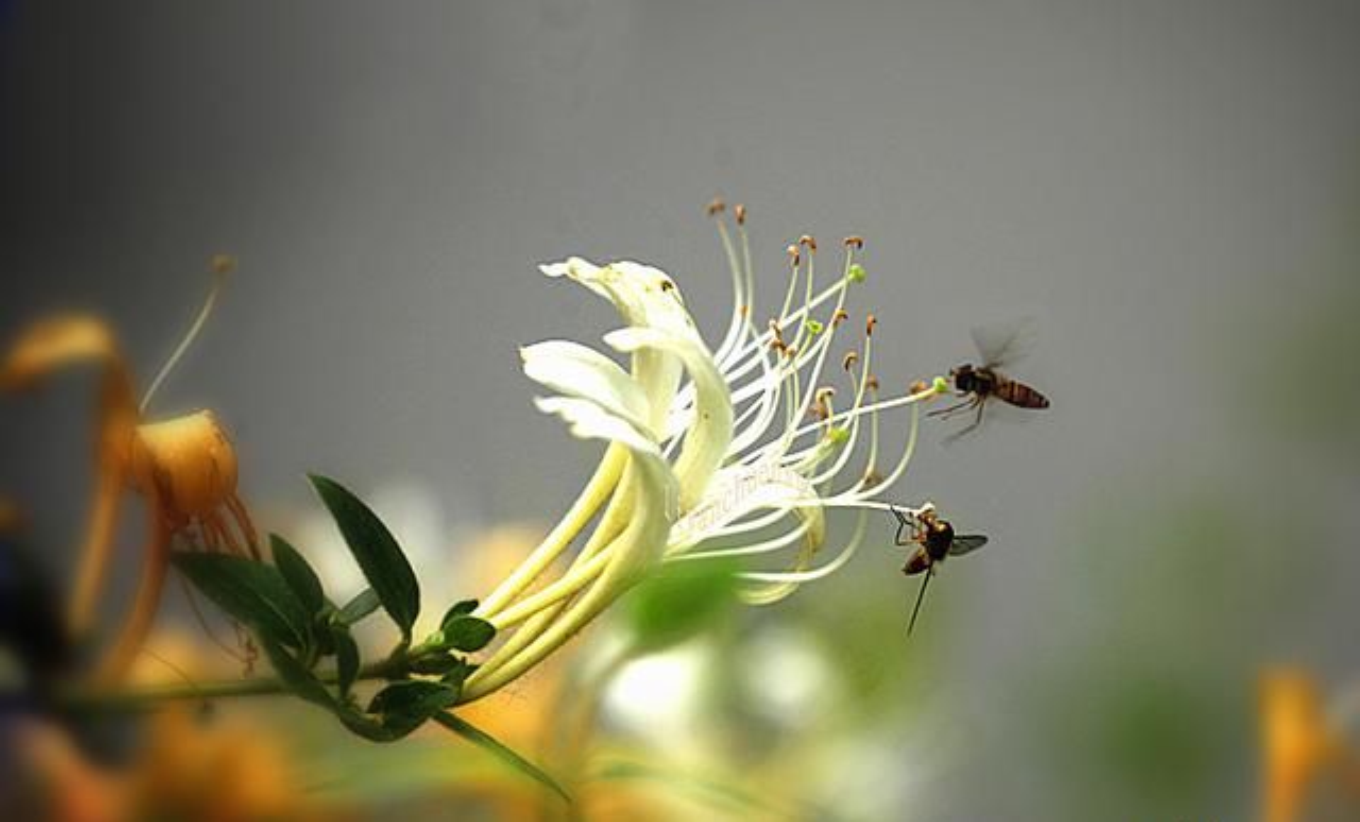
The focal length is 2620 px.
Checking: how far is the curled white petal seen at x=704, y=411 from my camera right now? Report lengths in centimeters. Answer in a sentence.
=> In camera coordinates, the curled white petal seen at x=704, y=411 has a depth of 23.1 centimeters.
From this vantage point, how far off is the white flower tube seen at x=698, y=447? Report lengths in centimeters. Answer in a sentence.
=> The white flower tube seen at x=698, y=447 appears at a camera distance of 23.3 centimeters.
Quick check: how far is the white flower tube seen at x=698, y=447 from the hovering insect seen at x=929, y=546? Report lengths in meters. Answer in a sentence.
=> The vector from the white flower tube seen at x=698, y=447 to the hovering insect seen at x=929, y=546 has a length of 0.058 meters.
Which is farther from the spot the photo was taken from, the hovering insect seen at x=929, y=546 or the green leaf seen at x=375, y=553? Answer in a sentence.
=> Of the pair the hovering insect seen at x=929, y=546 and the green leaf seen at x=375, y=553, the one farther out is the hovering insect.
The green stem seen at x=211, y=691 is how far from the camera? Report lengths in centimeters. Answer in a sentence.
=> The green stem seen at x=211, y=691 is at a depth of 22.8 centimeters.
